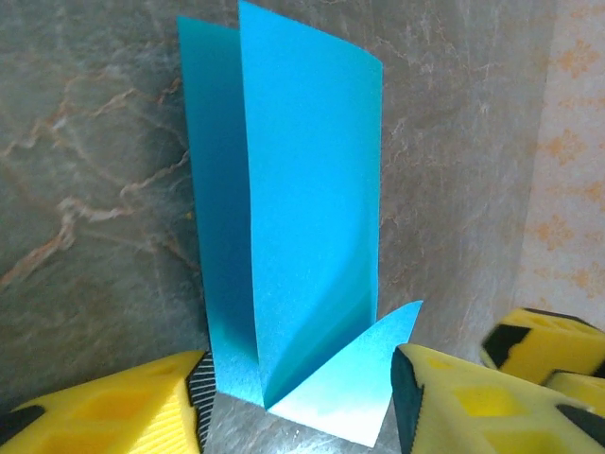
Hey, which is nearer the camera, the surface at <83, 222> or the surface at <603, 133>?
Of the surface at <83, 222> and the surface at <603, 133>, the camera is closer to the surface at <83, 222>.
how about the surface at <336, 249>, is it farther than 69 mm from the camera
Yes
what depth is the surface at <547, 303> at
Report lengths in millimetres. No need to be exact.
Seen from the camera, the surface at <547, 303> lies at a depth of 627 mm.
